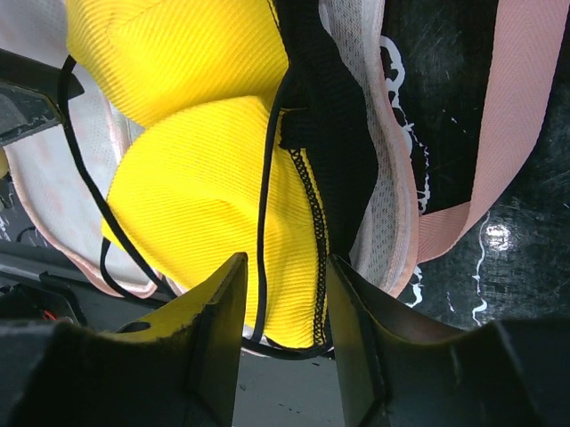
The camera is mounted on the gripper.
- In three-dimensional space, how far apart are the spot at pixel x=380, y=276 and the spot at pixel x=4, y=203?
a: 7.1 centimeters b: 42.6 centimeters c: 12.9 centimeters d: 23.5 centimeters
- b
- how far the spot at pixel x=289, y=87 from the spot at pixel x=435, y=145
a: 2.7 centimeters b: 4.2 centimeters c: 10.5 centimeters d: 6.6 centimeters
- d
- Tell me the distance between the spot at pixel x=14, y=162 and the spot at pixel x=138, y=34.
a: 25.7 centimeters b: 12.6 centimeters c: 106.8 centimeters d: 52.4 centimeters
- a
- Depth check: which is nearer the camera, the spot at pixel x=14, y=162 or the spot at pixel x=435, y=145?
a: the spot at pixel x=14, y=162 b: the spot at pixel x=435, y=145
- b
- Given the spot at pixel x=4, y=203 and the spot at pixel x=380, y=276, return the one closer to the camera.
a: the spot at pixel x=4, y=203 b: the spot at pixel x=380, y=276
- b
